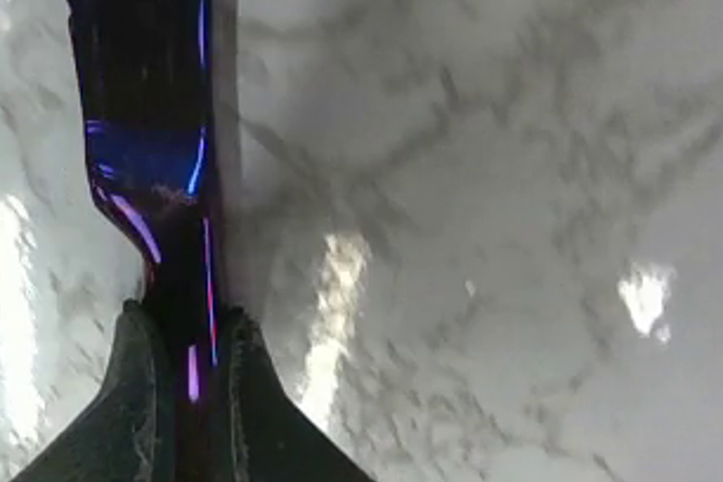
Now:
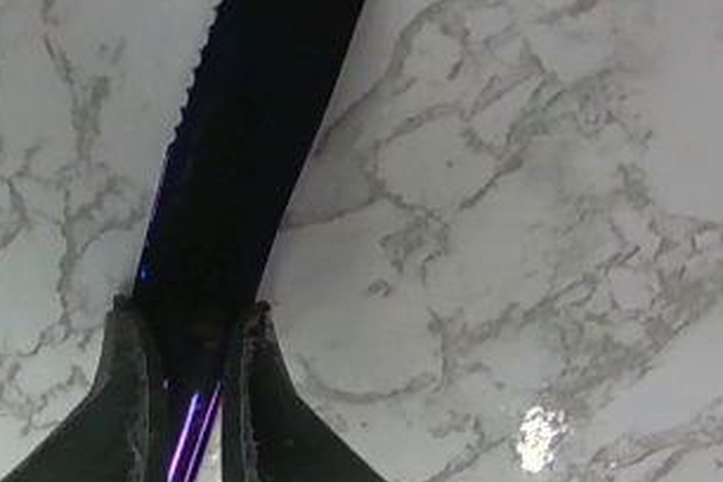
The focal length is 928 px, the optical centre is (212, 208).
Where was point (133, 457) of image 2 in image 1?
on the gripper
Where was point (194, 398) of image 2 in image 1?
on the gripper
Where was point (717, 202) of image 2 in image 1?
out of view
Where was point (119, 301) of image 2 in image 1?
moved
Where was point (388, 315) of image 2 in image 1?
out of view
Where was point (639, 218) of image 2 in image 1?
out of view
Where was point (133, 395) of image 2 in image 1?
on the gripper
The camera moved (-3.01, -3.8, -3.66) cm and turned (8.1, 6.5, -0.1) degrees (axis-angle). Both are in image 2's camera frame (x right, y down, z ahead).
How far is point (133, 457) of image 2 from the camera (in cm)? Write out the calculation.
In image 1: it moves with the camera, so can't triangulate
Depth ≈ 9.0 cm
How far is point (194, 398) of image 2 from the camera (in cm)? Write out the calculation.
In image 1: it moves with the camera, so can't triangulate
Depth ≈ 10.7 cm
